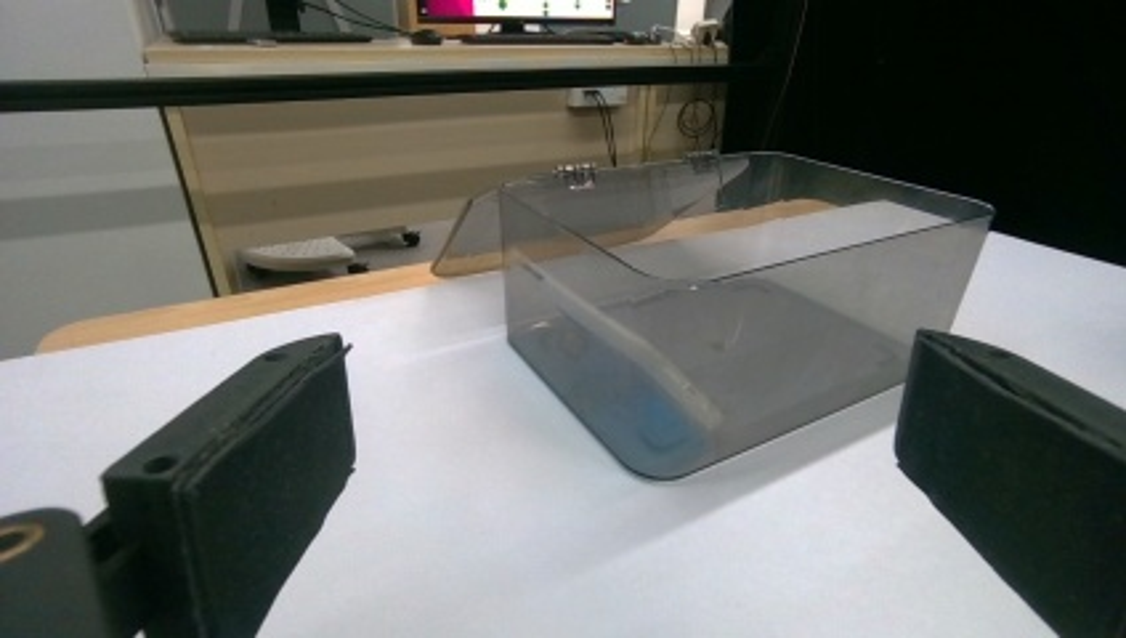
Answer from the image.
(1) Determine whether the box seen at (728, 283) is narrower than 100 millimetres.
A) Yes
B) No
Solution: B
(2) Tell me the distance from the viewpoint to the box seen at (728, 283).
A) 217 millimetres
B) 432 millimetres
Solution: A
